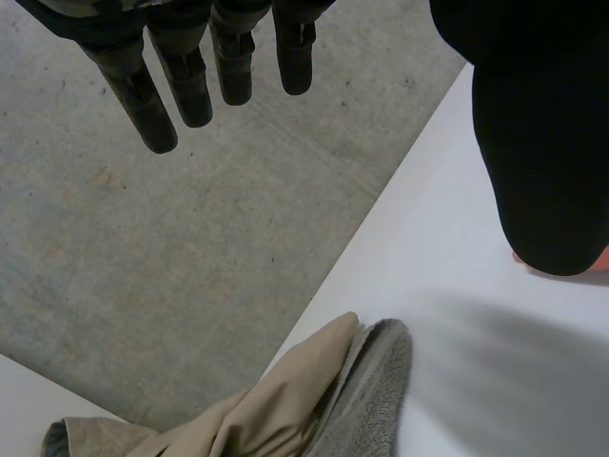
### Is the camera closer to the spot at (x=419, y=239) than to the spot at (x=357, y=413)? (yes/no)
No.

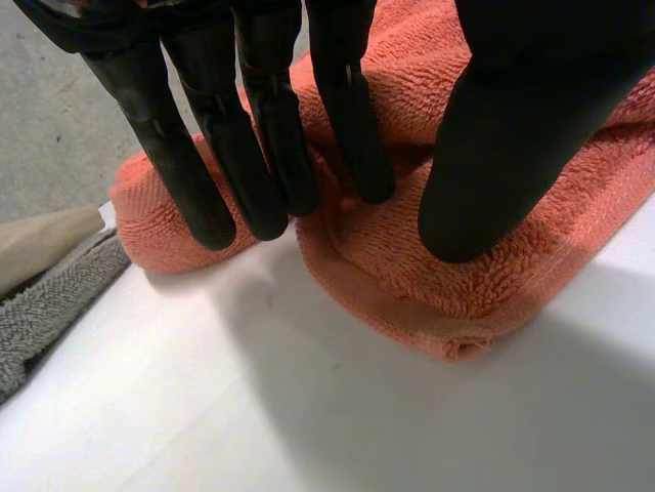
### Is the camera closer to the spot at (x=380, y=433) than to the spot at (x=154, y=406)? (yes/no)
Yes.

